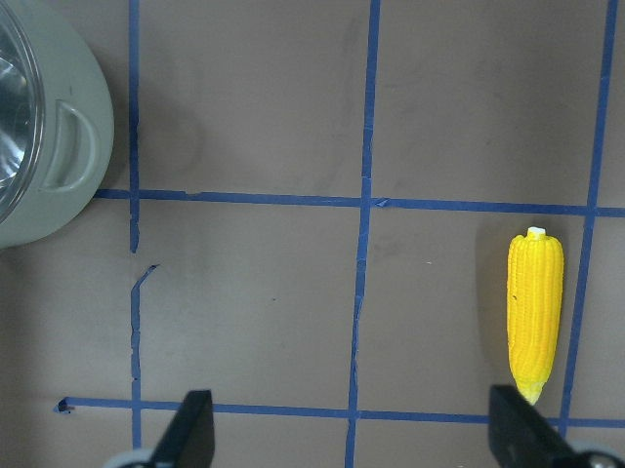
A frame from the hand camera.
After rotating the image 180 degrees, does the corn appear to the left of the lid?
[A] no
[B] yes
[B] yes
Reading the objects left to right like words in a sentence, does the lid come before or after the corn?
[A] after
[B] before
[B] before
